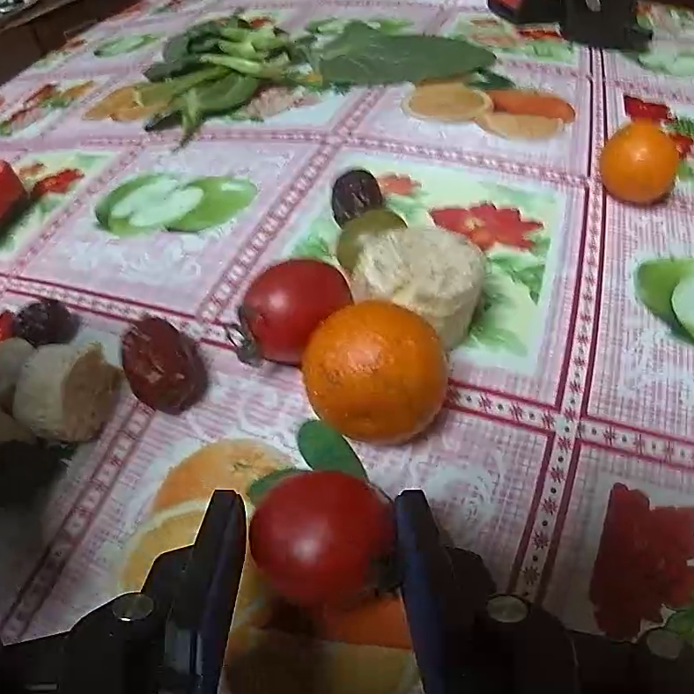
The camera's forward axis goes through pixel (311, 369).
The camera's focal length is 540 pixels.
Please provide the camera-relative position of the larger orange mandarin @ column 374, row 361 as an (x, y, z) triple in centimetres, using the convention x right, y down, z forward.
(1.5, -0.1, 12.2)
